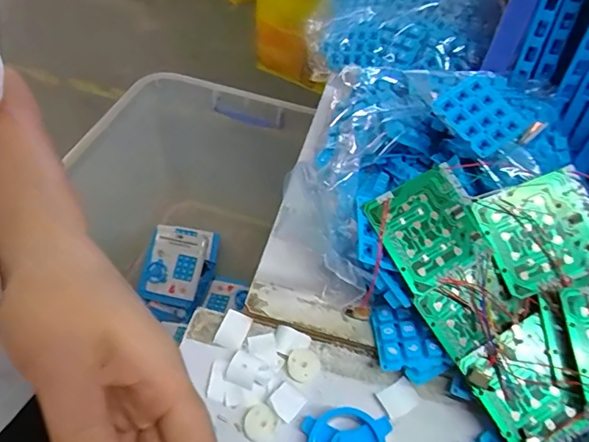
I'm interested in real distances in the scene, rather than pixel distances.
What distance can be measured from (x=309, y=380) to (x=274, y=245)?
0.109 metres

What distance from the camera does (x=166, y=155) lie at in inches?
49.89

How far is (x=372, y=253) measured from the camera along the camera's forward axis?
0.308 meters

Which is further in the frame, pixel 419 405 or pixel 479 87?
pixel 479 87

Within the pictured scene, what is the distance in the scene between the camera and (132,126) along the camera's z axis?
1.240 meters

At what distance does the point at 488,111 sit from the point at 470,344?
180 millimetres

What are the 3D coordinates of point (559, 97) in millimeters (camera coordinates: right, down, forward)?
(267, -125, 458)

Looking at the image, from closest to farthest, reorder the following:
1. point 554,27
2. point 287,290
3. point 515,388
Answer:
point 515,388, point 287,290, point 554,27

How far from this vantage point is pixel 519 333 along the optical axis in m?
0.308

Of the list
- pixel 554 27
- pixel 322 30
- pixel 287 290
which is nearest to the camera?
pixel 287 290

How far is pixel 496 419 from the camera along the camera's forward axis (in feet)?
0.968

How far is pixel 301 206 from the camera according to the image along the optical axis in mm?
414

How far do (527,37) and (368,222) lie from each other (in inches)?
11.04

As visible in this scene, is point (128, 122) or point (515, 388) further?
point (128, 122)

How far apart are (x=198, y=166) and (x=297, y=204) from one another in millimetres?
924

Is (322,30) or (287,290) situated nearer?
(287,290)

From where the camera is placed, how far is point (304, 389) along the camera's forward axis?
12.62 inches

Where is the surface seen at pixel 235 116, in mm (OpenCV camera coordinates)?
(-137, -246, 1075)

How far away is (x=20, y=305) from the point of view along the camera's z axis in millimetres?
188

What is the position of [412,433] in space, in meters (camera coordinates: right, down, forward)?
(0.079, 0.142, 0.307)

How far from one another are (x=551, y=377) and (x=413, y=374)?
0.287 ft

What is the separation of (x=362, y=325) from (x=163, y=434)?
0.174 m

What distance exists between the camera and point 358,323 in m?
0.345
